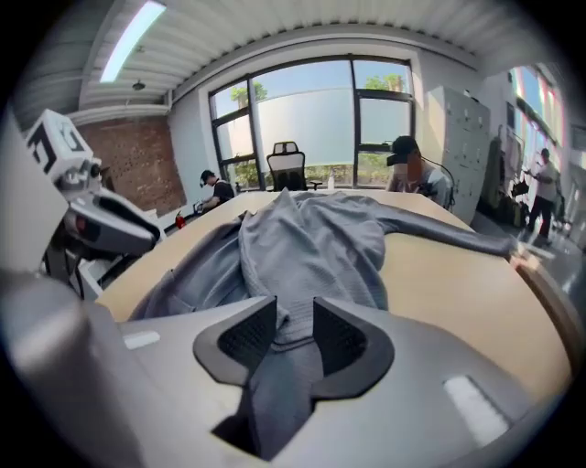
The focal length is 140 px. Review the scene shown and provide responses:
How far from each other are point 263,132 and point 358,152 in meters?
1.582

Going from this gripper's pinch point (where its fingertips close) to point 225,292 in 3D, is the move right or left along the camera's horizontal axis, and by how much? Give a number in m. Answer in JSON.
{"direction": "left", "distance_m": 0.097}

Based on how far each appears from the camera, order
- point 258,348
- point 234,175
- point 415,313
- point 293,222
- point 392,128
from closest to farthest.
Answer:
point 258,348 → point 415,313 → point 293,222 → point 392,128 → point 234,175

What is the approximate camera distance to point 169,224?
2.313m

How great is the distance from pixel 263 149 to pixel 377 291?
8.481 feet

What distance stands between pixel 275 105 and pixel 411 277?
2.662 metres

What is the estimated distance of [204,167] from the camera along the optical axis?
7.199 feet

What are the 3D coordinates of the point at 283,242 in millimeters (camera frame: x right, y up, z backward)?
(-28, -24, -269)

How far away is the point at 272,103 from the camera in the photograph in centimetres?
173.2

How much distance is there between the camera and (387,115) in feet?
4.682

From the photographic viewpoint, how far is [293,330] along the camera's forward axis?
0.125 metres

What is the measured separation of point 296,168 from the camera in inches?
66.69

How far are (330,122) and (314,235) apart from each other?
7.269 ft

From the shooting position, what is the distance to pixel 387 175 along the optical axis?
74.23 inches

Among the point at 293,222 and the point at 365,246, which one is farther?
the point at 293,222

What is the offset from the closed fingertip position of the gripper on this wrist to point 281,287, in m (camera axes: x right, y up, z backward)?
(-0.015, -0.026, -0.074)

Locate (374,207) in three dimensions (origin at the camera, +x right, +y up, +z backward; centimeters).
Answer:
(24.7, 7.2, -40.2)

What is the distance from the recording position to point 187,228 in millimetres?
430

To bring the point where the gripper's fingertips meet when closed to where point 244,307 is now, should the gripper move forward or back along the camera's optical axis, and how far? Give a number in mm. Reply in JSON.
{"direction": "back", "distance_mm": 34}

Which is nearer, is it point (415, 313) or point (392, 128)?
point (415, 313)

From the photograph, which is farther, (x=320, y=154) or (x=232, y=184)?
(x=232, y=184)

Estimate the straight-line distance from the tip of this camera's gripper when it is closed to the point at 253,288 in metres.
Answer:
0.088

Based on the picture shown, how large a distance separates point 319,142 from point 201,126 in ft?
6.834

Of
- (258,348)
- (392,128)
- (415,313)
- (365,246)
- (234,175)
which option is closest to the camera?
(258,348)

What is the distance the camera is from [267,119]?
1879mm

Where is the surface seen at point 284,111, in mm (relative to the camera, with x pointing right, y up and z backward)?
(-209, 1879, -1775)

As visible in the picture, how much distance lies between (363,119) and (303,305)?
2407 mm
